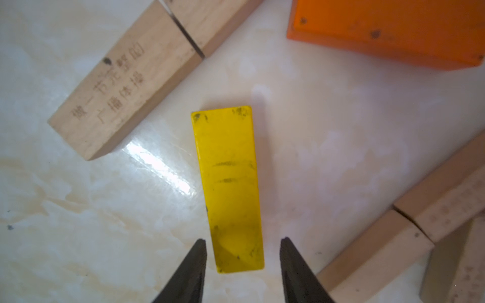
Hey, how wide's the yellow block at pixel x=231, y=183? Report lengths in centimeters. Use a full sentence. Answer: From the image, the width of the yellow block at pixel x=231, y=183 is estimated at 2.8 centimetres.
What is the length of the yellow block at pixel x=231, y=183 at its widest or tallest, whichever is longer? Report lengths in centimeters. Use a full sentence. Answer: The real-world length of the yellow block at pixel x=231, y=183 comes to approximately 8.4 centimetres.
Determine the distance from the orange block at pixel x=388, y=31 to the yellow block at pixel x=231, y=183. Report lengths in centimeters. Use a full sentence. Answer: The actual distance between the orange block at pixel x=388, y=31 and the yellow block at pixel x=231, y=183 is close to 9.5 centimetres.
